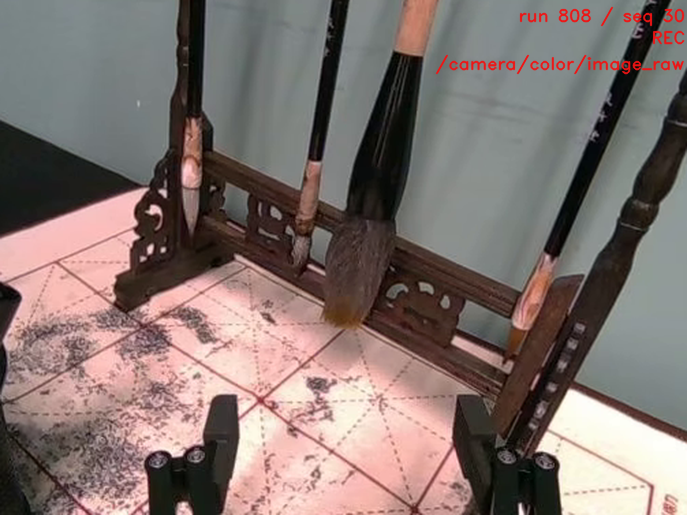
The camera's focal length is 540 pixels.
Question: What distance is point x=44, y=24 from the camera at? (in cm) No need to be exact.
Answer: 50

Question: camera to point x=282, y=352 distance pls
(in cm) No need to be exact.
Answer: 35

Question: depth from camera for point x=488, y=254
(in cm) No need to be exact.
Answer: 38

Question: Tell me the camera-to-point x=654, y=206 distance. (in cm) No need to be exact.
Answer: 21

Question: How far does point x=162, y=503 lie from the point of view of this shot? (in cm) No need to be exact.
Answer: 12

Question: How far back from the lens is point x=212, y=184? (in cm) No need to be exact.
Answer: 35

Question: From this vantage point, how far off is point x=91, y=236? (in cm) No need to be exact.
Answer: 42

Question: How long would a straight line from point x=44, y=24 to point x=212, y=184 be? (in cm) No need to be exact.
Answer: 32

